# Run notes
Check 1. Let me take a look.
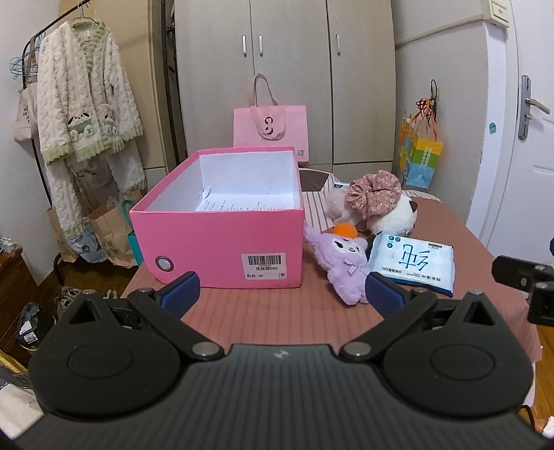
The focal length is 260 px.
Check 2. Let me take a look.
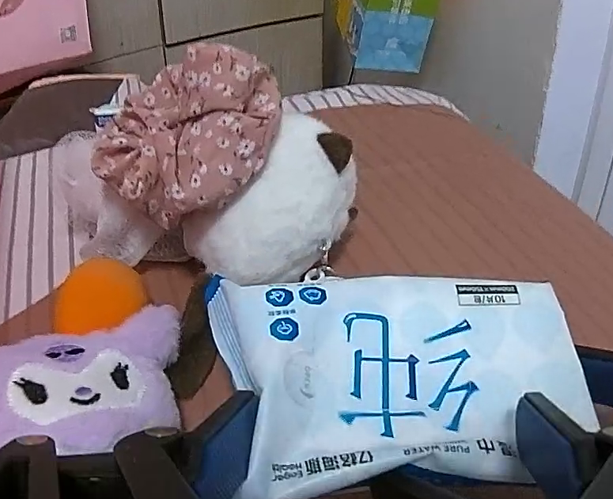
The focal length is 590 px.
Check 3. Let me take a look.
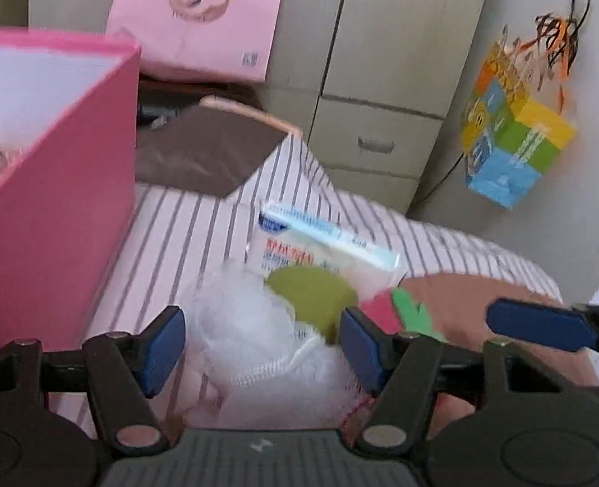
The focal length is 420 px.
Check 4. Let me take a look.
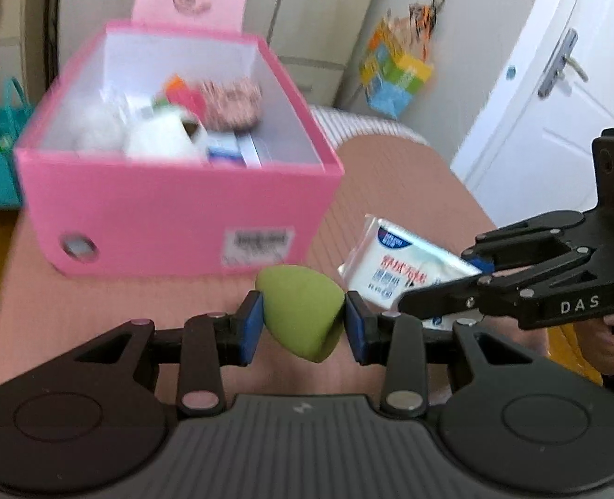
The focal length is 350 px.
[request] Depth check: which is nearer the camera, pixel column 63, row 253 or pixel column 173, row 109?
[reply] Pixel column 63, row 253
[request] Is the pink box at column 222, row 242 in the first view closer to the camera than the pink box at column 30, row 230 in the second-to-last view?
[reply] No
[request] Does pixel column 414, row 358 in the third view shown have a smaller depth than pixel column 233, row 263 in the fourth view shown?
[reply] Yes
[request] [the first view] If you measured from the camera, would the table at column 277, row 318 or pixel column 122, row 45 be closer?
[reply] The table at column 277, row 318
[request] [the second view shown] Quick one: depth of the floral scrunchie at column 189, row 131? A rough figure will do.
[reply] 25cm
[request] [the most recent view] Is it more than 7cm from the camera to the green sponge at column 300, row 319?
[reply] Yes
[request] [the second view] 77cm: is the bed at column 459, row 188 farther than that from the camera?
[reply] No
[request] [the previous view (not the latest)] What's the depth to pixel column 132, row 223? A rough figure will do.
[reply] 25cm
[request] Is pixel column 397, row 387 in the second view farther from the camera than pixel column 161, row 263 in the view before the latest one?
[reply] No
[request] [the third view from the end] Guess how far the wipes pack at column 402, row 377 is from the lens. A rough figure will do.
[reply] 16cm
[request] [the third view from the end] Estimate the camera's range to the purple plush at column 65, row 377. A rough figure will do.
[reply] 18cm
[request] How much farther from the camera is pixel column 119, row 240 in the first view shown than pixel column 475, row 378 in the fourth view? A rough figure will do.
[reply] 100cm
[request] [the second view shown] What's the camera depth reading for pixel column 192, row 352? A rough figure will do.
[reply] 25cm
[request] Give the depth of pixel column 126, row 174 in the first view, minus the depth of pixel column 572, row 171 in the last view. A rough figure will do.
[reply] 18cm
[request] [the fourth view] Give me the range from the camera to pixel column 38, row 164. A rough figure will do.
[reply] 14cm
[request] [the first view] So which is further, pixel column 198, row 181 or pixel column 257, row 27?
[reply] Pixel column 257, row 27
